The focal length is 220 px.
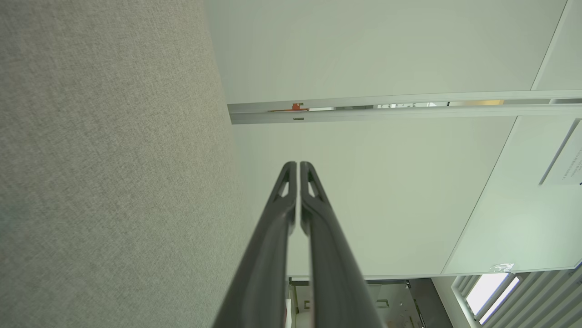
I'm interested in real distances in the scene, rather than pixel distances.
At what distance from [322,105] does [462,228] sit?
896mm

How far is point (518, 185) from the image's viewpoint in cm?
88.0

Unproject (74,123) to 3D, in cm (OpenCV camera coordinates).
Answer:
(-13.9, -2.0, 13.5)

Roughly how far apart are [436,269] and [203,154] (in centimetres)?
139.7

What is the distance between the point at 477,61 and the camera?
0.63 m

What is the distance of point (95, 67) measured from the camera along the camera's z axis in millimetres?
149

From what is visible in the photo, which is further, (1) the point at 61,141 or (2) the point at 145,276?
(2) the point at 145,276

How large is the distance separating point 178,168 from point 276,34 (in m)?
0.53

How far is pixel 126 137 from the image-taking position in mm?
174

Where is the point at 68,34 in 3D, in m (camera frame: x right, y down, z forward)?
(-0.142, -0.076, 0.131)

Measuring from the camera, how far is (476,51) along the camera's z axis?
0.61m

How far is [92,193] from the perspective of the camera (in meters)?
0.14

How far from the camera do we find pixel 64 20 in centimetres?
12.8

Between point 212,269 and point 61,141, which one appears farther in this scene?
point 212,269

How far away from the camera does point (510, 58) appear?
618 mm

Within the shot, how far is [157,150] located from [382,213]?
0.96m

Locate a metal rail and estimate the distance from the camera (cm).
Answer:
(410, 112), 72.5 cm

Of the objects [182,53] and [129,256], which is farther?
[182,53]
